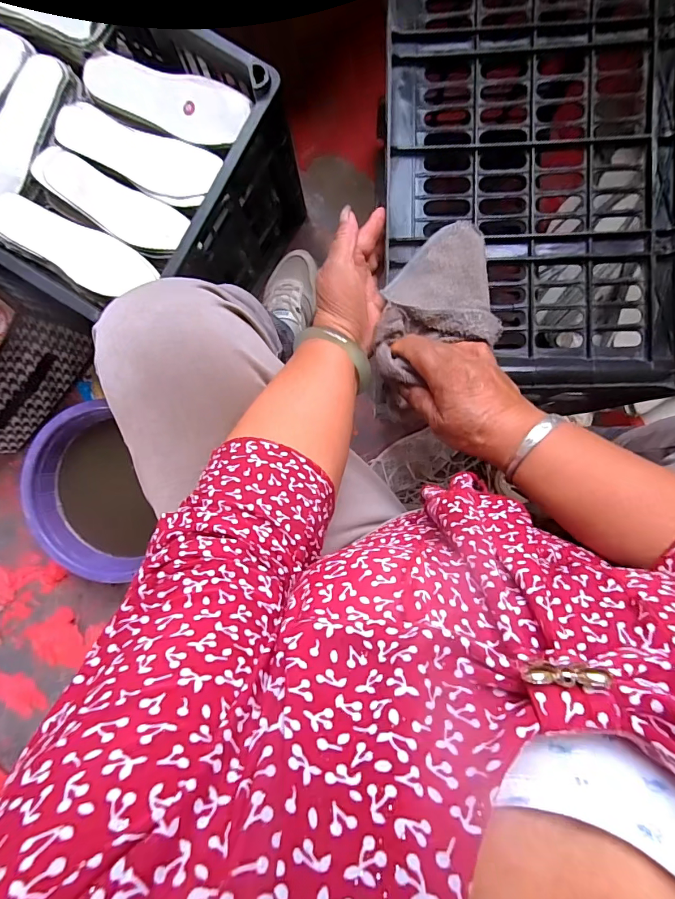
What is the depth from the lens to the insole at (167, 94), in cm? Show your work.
Opposite edges: (83, 67), (243, 127)
Real size parallel to the image plane ≈ 20.6 cm
Apparent size = √((243 - 83)² + (127 - 67)²) = 171 px
Focal length ≈ 420 px
Distance = focal length × real size / apparent size = 420 × 20.6 / 171 = 50.6 cm
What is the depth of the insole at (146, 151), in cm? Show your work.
Opposite edges: (57, 116), (210, 188)
Real size parallel to the image plane ≈ 20.8 cm
Apparent size = √((210 - 57)² + (188 - 116)²) = 169 px
Distance = focal length × real size / apparent size = 420 × 20.8 / 169 = 51.7 cm
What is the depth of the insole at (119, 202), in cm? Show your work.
Opposite edges: (33, 162), (181, 241)
Real size parallel to the image plane ≈ 20.6 cm
Apparent size = √((181 - 33)² + (241 - 162)²) = 168 px
Distance = focal length × real size / apparent size = 420 × 20.6 / 168 = 51.5 cm
